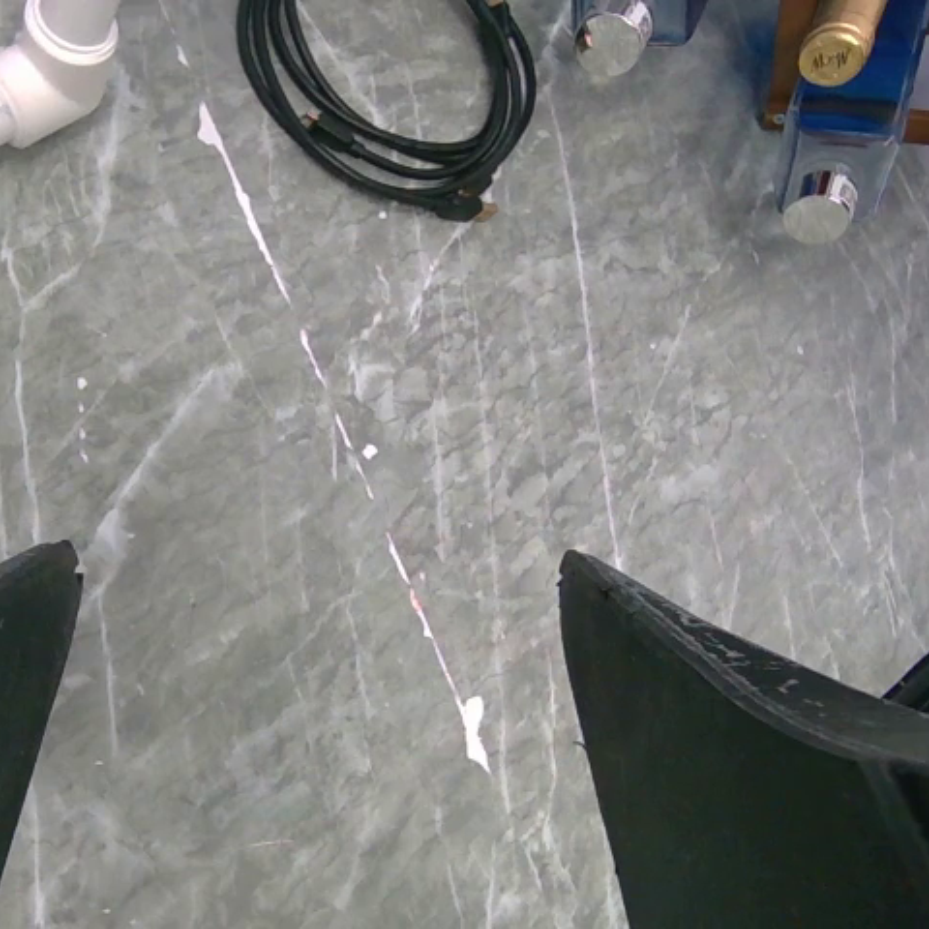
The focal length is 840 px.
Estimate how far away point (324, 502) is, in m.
0.365
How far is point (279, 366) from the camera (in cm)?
37.0
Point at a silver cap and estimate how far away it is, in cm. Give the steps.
Location: (610, 37)
Opposite edges: (577, 38), (647, 38)
Size in pixels = 647 - 577 = 70 px
True size ~ 3.4 cm
Distance from the camera = focal length * true size / size in pixels = 840 * 3.4 / 70 = 40.8 cm
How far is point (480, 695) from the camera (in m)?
0.380
